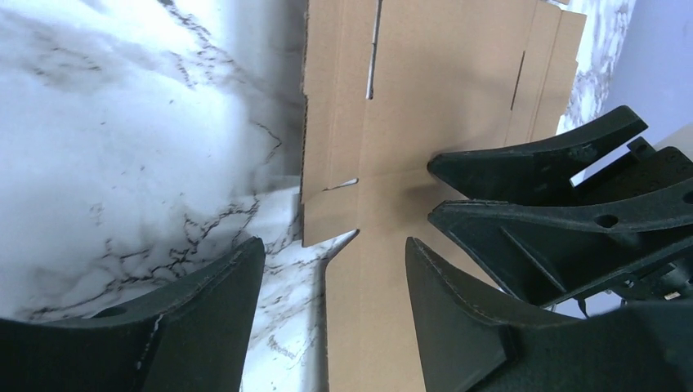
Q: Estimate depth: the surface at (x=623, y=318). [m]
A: roughly 0.036 metres
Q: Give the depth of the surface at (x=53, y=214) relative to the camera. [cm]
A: roughly 9.8 centimetres
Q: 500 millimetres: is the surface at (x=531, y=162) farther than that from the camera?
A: nope
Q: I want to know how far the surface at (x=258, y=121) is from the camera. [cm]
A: roughly 13.7 centimetres
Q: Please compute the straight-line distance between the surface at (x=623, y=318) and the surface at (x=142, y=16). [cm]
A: roughly 12.8 centimetres
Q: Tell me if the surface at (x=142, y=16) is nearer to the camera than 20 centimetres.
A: yep
